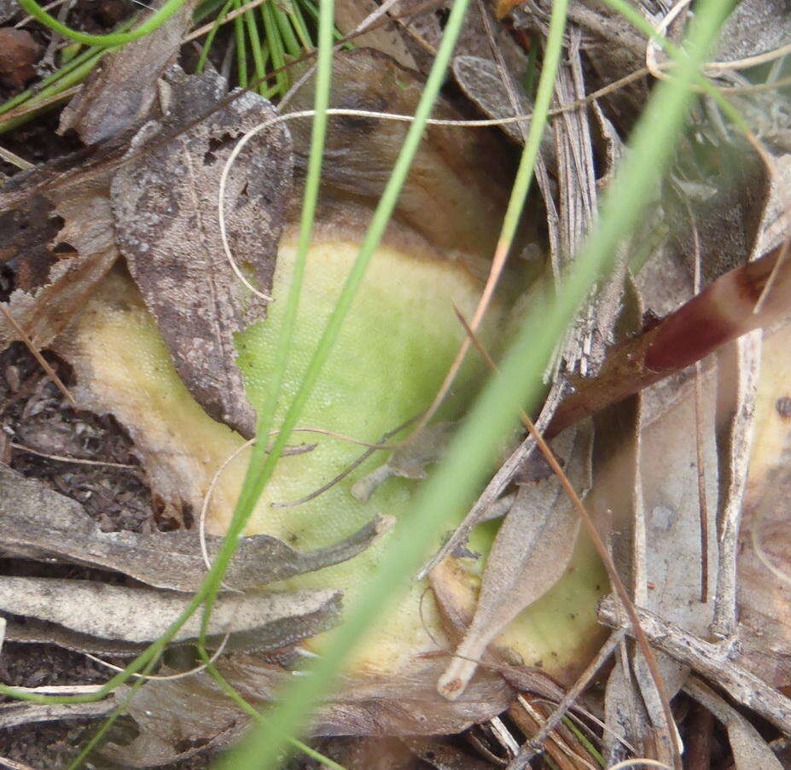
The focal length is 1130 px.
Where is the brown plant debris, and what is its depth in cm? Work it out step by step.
Position in the image: (194, 236)
Edges: (204, 74), (214, 417)
Apparent size = sqrt((214 - 204)**2 + (417 - 74)**2) = 343 px
True size ~ 3.7 cm
Distance = focal length * true size / apparent size = 1130 * 3.7 / 343 = 12.2 cm
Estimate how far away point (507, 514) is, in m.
0.131
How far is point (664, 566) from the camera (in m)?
0.132
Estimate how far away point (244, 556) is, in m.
0.121
